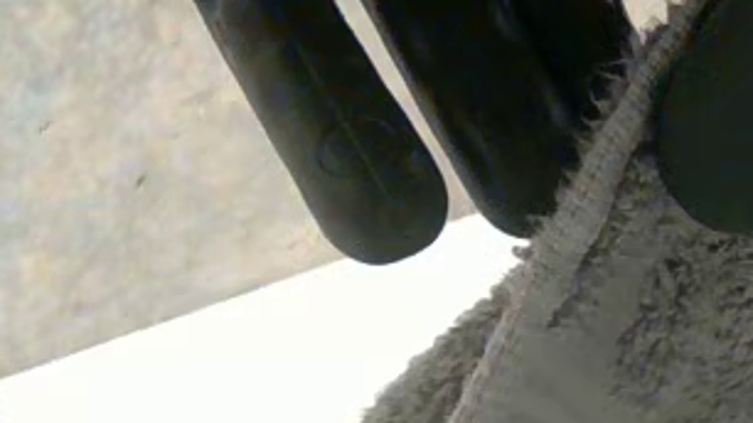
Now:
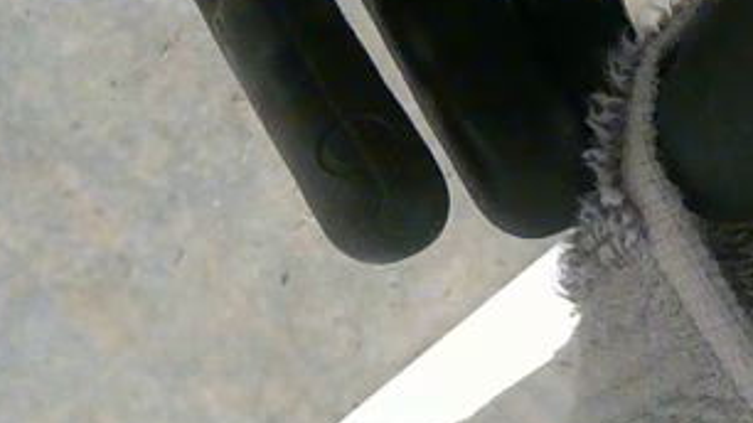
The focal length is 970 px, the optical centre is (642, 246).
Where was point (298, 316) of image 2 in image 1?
[141, 219]
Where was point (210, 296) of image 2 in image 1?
[61, 172]
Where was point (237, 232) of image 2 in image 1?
[110, 123]
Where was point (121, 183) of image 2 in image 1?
[13, 39]
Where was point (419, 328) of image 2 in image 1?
[253, 269]
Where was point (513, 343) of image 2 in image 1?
[325, 318]
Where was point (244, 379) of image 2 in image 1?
[66, 260]
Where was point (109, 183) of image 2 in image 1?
[1, 34]
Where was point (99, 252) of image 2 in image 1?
out of view
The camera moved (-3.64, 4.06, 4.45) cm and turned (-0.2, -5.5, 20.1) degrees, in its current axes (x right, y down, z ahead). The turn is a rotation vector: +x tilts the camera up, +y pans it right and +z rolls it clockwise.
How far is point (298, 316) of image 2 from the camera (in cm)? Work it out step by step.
In image 1: (141, 219)
Lens distortion: small
With the camera's turn undone = (141, 219) rotated by (0.2, 5.5, -20.1) degrees = (272, 368)
Shift in y = 368 - 316 = 52 px
Pixels from centre = 368 - 246 = 122 px
Depth = (focal length * move down - pixels from centre * move ahead) / shift = (970 * 4.06 - 122 * 4.45) / 52 = (3938.2 - 542.9) / 52 = 3395.3 / 52 = 65.3 cm
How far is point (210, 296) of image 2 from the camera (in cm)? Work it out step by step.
In image 1: (61, 172)
Lens distortion: small
With the camera's turn undone = (61, 172) rotated by (0.2, 5.5, -20.1) degrees = (188, 351)
Shift in y = 351 - 296 = 55 px
Pixels from centre = 351 - 246 = 105 px
Depth = (focal length * move down - pixels from centre * move ahead) / shift = (970 * 4.06 - 105 * 4.45) / 55 = (3938.2 - 467.25) / 55 = 3470.95 / 55 = 63.1 cm
